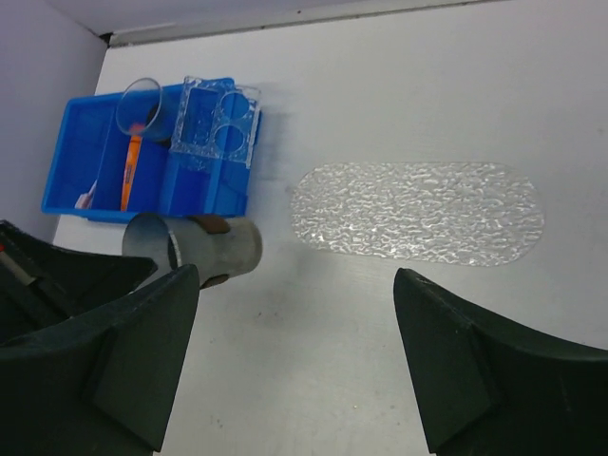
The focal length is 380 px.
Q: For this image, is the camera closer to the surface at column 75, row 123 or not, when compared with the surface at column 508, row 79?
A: no
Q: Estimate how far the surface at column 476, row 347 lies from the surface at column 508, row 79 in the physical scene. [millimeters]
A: About 446 millimetres, straight-line.
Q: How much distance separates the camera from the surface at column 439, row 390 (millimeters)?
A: 99 millimetres from the camera.
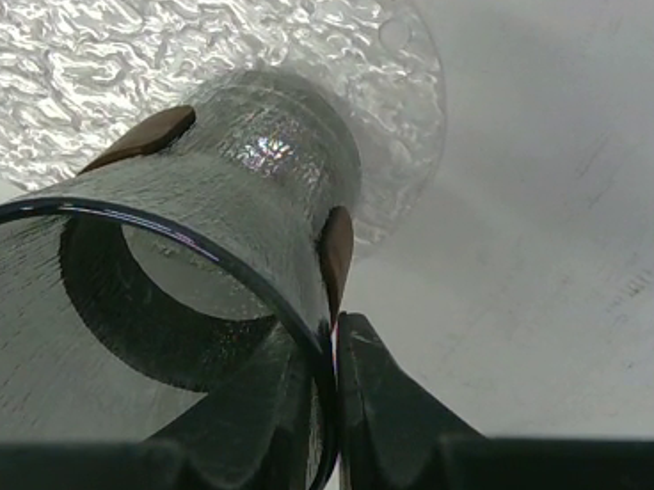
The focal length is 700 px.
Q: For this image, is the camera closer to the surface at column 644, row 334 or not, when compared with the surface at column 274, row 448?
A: no
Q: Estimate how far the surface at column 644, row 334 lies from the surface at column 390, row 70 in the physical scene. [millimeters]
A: About 132 millimetres, straight-line.
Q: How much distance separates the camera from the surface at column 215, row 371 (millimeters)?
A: 178 millimetres from the camera.
